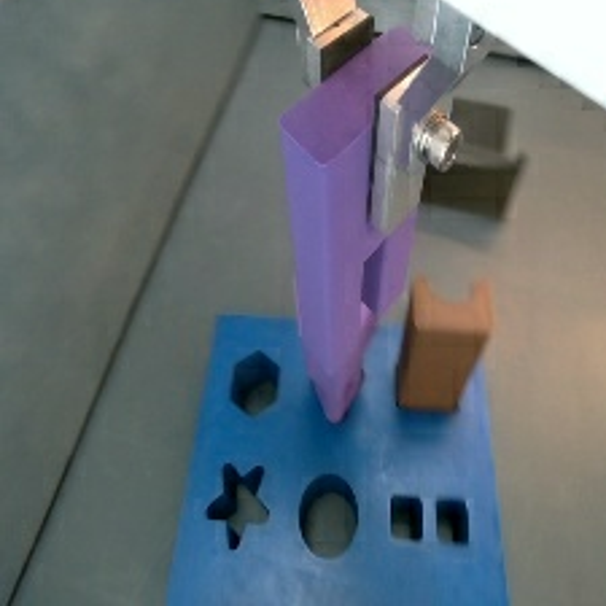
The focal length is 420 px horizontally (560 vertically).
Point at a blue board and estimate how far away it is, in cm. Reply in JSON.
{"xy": [421, 472], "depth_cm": 31.4}
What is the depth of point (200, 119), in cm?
52.7
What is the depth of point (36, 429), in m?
0.35
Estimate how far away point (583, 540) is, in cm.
33.7
